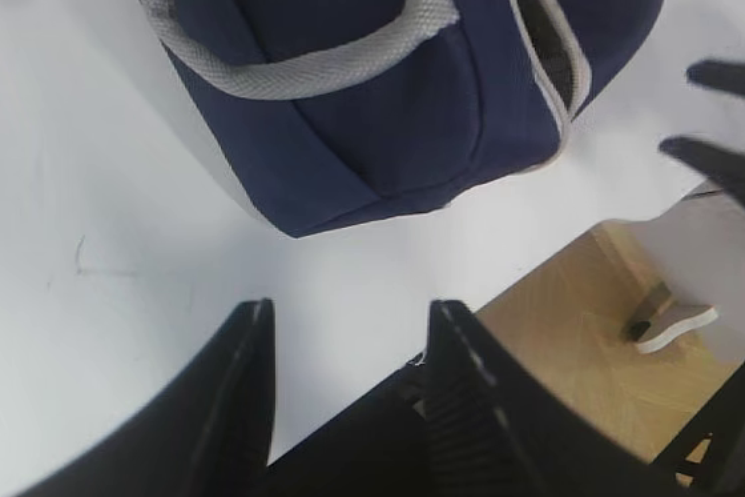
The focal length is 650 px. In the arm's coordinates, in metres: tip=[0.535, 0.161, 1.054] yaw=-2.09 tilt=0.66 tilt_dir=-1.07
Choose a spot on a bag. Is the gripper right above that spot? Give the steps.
Bag: pixel (389, 44)
Where the gripper would land: (162, 310)
Gap right in the picture ≈ 0.042 m
Gap up in the picture ≈ 0.091 m
Picture right, in the arm's axes = (cos(yaw), sin(yaw)) = (cos(-2.09), sin(-2.09)) = (-0.496, -0.868)
Picture up, in the arm's axes = (-sin(yaw), cos(yaw)) = (0.868, -0.496)
Move = gap right · picture right + gap up · picture up = 0.042 · (-0.496, -0.868) + 0.091 · (0.868, -0.496) = (0.058, -0.082) m
Target = tip + move = (0.535, 0.161) + (0.058, -0.082) = (0.593, 0.079) m
Distance to move = √(0.058² + (-0.082)²) = 0.100 m
Lined up (within 0.02 m)? 0.100 ≥ 0.02, so no
